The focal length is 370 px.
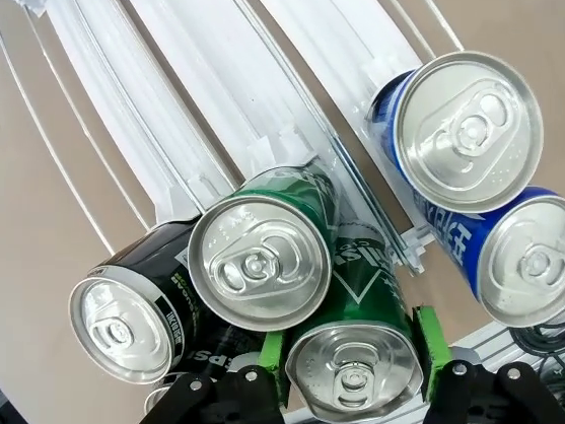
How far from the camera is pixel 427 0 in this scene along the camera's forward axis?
210 mm

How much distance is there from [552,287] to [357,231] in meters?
0.11

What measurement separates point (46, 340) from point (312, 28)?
432mm

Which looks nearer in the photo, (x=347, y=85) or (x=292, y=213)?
(x=292, y=213)

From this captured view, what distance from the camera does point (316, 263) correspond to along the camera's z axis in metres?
0.12

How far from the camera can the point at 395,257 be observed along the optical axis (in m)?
0.26

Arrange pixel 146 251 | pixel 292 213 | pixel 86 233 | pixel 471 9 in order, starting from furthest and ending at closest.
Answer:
pixel 86 233
pixel 471 9
pixel 146 251
pixel 292 213

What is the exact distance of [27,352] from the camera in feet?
1.23

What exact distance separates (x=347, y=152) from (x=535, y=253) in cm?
15.1

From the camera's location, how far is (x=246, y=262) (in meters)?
0.12

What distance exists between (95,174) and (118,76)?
8.7 cm

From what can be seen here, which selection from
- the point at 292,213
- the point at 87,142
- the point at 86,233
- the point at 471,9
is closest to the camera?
the point at 292,213

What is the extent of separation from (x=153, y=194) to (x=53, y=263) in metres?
0.16

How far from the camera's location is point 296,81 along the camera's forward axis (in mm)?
236

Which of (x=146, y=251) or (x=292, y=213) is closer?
(x=292, y=213)

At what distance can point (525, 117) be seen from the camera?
0.10 m

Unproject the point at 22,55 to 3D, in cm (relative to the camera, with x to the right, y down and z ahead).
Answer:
(-25.5, -15.3, 27.2)

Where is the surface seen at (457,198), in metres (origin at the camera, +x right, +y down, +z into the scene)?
(0.055, -0.004, 0.107)

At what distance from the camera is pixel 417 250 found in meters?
0.25

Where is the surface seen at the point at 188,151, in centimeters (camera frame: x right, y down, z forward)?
(-6.8, -4.4, 25.8)

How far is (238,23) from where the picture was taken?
0.23 metres

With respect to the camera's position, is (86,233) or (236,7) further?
(86,233)

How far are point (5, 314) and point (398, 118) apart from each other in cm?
49.9
